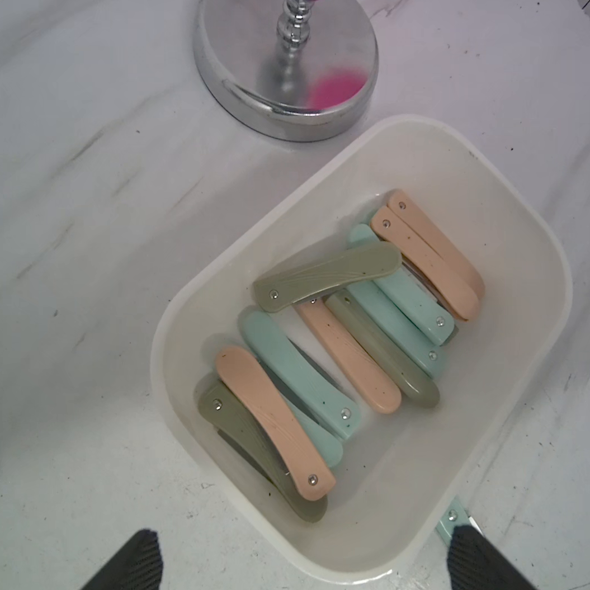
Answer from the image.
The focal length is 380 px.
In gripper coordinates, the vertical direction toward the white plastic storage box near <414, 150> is up.
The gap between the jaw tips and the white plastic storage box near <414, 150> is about 25 cm.
